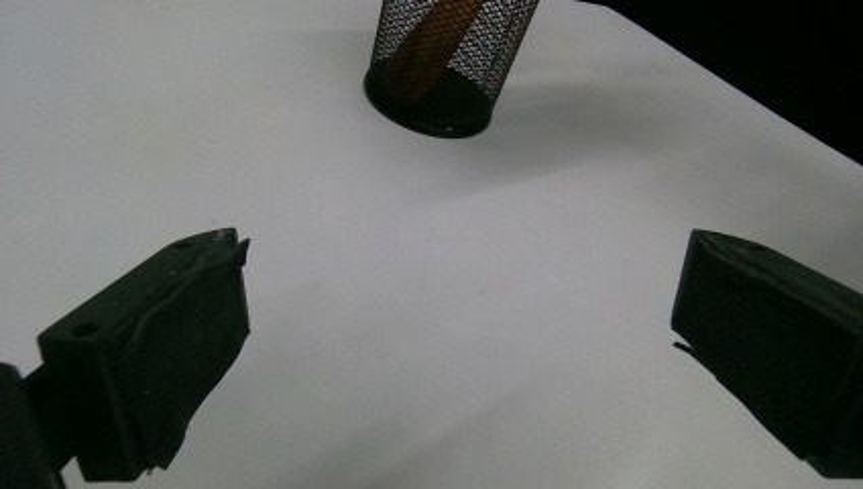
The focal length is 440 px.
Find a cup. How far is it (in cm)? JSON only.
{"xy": [448, 62], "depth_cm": 22.7}
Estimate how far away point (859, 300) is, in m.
0.06
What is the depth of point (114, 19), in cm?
24.4
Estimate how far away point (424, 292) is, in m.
0.18
